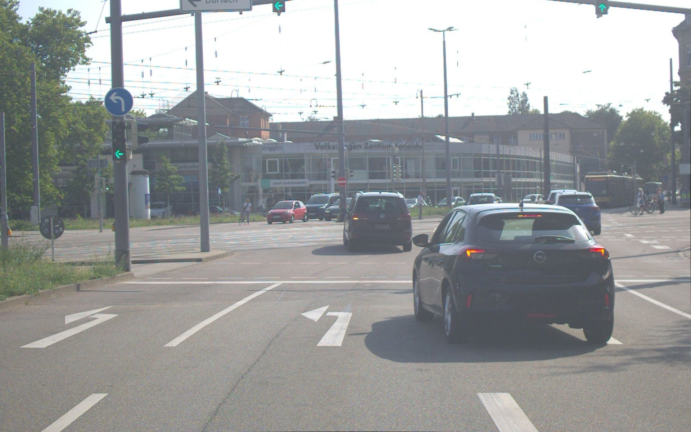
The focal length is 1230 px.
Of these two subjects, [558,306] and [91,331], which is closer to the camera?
[558,306]

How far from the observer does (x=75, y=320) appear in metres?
15.2

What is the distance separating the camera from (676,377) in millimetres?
10489

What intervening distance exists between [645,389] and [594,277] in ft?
6.39

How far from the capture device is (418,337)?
13329 millimetres

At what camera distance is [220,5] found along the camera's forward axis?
84.6 ft

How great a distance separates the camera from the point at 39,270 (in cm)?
1849

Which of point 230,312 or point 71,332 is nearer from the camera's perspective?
point 71,332

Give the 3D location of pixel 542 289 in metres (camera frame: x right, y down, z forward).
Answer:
(1.85, 0.73, 11.49)

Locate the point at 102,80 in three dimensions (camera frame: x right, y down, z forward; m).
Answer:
(-5.01, -2.71, 25.67)

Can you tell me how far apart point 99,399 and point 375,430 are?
2.30m

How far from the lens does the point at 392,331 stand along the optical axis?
14.1 m

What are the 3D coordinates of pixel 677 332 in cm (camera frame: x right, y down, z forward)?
(383, 137, 1412)

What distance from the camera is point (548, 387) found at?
993cm

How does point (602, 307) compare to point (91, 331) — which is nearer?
point (602, 307)

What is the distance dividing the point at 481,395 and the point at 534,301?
88.2 inches

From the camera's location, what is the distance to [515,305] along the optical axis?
37.9 ft

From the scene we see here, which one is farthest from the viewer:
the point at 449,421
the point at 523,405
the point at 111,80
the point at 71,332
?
the point at 111,80

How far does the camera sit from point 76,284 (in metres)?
20.0

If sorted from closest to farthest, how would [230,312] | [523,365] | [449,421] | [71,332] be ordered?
[449,421]
[523,365]
[71,332]
[230,312]

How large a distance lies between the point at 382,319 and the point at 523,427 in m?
7.19

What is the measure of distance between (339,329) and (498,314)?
3129 mm

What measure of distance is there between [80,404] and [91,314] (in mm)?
7109
